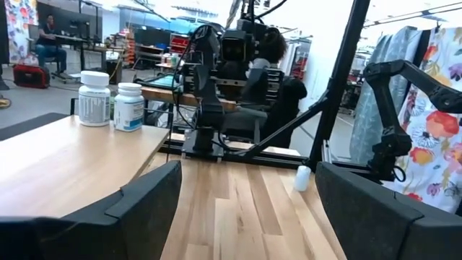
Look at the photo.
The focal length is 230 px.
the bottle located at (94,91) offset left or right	9.2 inches left
